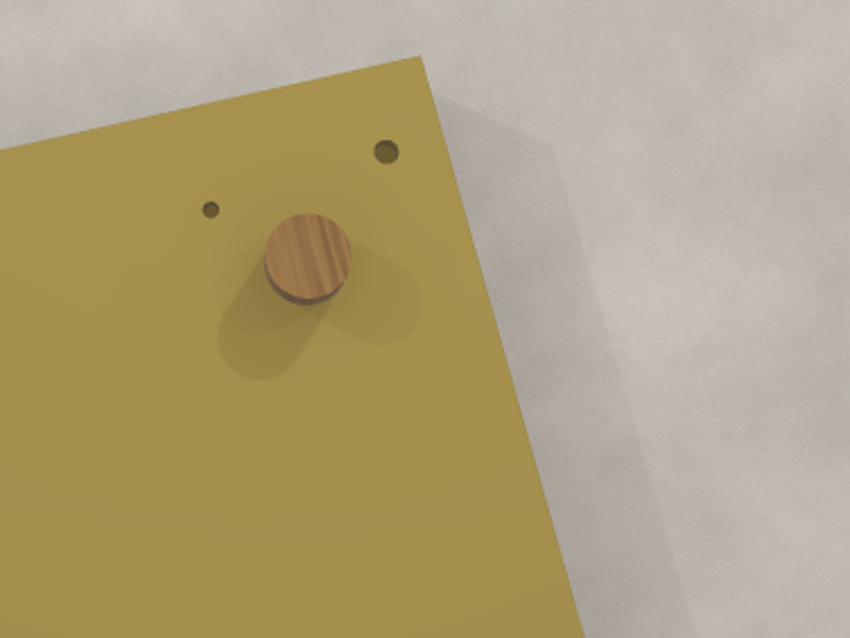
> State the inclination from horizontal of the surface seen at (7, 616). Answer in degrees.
0°
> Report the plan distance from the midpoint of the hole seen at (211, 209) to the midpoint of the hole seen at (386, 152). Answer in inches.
1.9 inches
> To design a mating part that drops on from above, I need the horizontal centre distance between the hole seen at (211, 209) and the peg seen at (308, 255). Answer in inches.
1.1 inches
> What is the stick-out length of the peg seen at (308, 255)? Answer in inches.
0.4 inches
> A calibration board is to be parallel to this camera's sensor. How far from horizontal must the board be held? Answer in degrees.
12°
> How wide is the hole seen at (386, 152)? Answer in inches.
0.3 inches
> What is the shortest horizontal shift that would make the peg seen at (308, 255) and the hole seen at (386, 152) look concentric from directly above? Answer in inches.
1.4 inches
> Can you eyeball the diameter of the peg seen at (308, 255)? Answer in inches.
0.8 inches
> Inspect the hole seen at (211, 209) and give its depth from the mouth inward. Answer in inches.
0.2 inches
